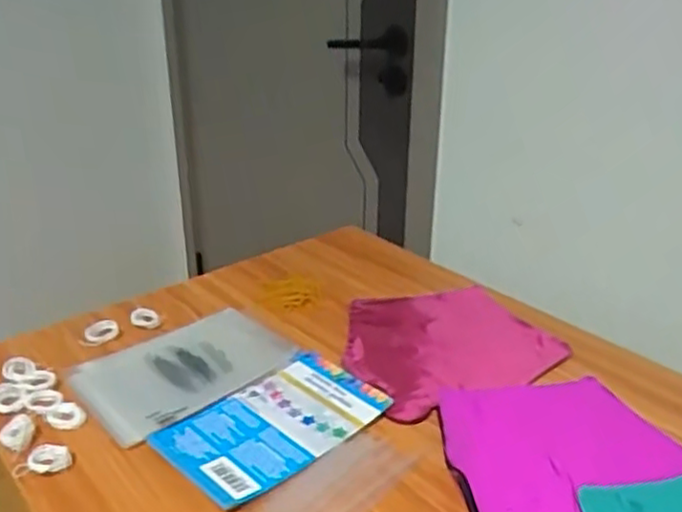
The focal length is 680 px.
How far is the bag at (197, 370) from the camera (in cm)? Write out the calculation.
Opposite edges: (92, 413), (260, 324)
Actual span ~ 18.9 cm
Span in pixels = sqrt((260 - 92)**2 + (413 - 324)**2) = 190 px
Distance from the camera = focal length * actual span / span in pixels = 680 * 18.9 / 190 = 67.6 cm
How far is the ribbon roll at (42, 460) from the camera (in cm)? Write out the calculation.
Opposite edges: (13, 468), (73, 462)
Actual span ~ 4.9 cm
Span in pixels = sqrt((73 - 13)**2 + (468 - 462)**2) = 60 px
Distance from the camera = focal length * actual span / span in pixels = 680 * 4.9 / 60 = 55.5 cm
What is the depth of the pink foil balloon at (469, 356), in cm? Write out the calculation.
Opposite edges: (345, 369), (564, 343)
Actual span ~ 24.0 cm
Span in pixels = sqrt((564 - 345)**2 + (369 - 343)**2) = 221 px
Distance from the camera = focal length * actual span / span in pixels = 680 * 24.0 / 221 = 73.8 cm
